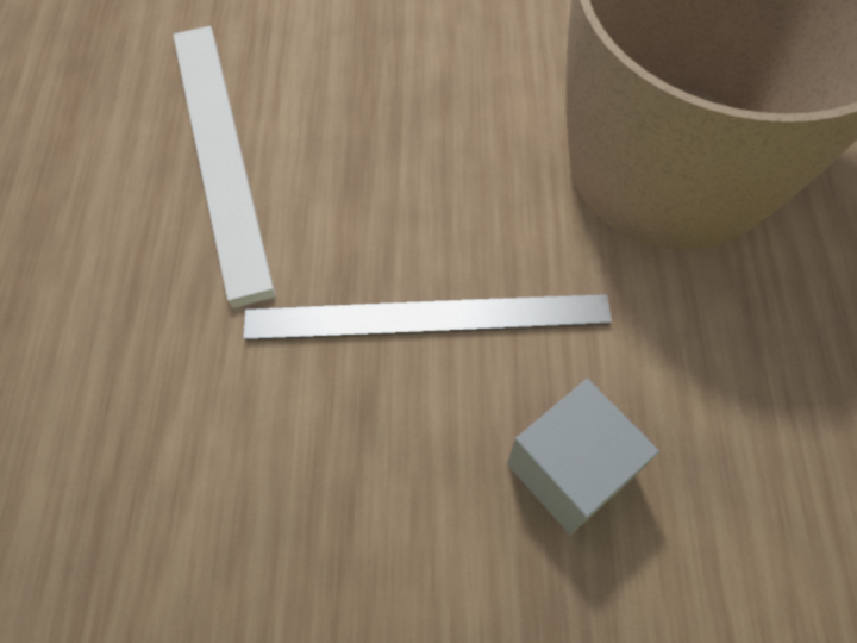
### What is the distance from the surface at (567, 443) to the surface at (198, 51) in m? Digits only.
0.309

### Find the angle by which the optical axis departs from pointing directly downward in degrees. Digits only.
25

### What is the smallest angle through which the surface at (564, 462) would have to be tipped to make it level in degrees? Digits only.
0

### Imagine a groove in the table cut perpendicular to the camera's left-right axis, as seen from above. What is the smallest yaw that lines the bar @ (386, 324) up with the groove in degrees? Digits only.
89

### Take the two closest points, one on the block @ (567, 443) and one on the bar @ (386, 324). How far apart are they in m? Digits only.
0.041

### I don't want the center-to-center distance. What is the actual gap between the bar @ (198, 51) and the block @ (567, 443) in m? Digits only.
0.140

